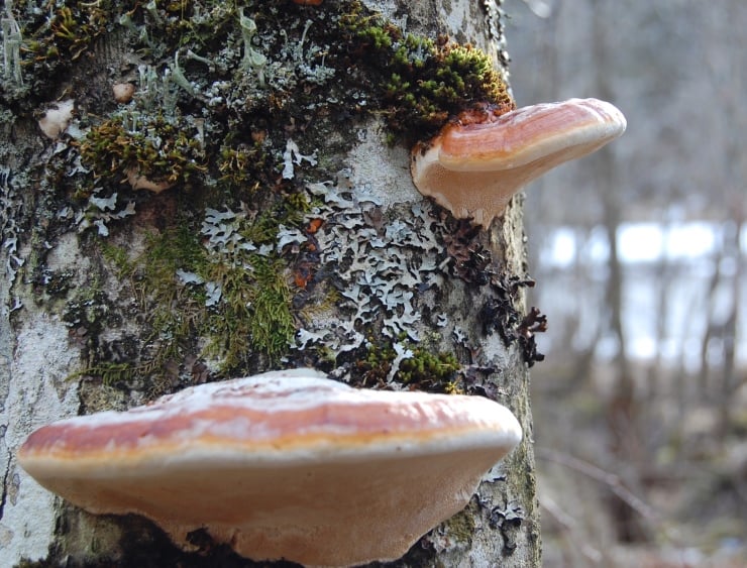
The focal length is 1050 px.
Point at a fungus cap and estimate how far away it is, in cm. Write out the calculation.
Position in the image: (508, 153)
Endpoints: (415, 186), (619, 111)
Span in the image = sqrt((619 - 415)**2 + (186 - 111)**2) = 217 px
True span ~ 9.0 cm
Distance = focal length * true span / span in the image = 1050 * 9.0 / 217 = 43.5 cm
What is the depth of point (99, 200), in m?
0.44
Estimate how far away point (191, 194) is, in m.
0.44
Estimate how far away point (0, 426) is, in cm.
43.1
